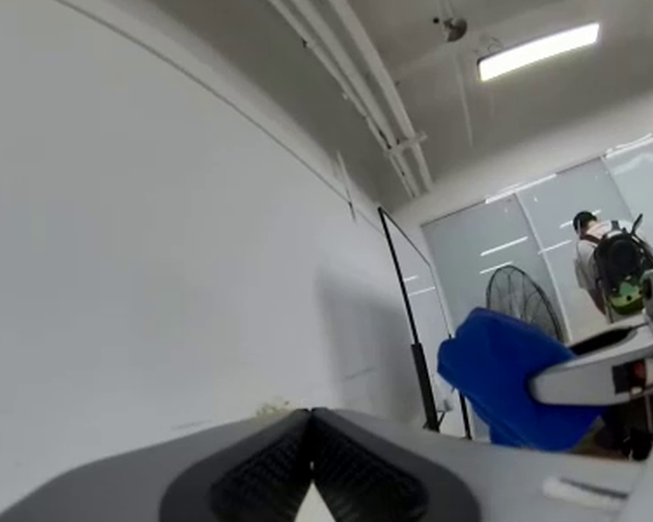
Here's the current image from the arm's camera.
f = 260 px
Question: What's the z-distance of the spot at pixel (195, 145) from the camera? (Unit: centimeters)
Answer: 71.4 centimeters.

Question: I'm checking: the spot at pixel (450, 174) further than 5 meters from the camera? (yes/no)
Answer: No.

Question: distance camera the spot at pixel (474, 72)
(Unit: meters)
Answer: 2.209 meters.

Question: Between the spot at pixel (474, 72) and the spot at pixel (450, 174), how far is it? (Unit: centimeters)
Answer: 110.5 centimeters.

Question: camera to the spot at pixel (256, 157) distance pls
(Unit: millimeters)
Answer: 991 millimeters.

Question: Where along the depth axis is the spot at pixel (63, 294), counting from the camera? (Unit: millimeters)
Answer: 308 millimeters.

